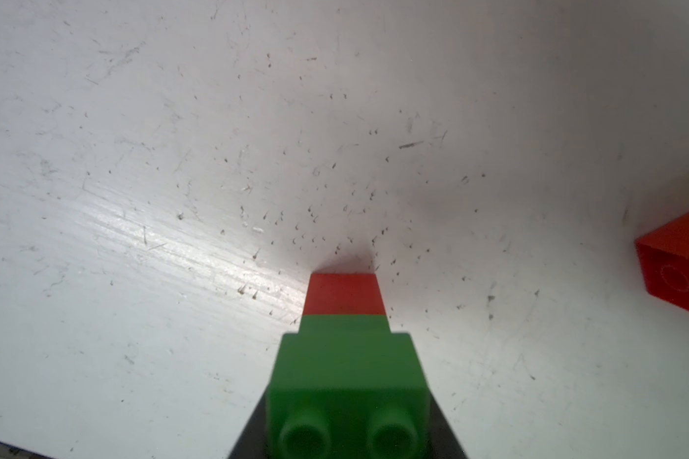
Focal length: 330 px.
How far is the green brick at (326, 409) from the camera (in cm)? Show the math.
True size: about 3.1 cm
Edge pixels: (267, 409), (428, 409)
Apparent size = 428 - 267 = 161 px
Distance from the camera = focal length * true size / apparent size = 330 * 3.1 / 161 = 6.4 cm
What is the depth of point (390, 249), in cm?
16.3
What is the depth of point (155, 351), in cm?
15.9
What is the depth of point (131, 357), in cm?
15.9
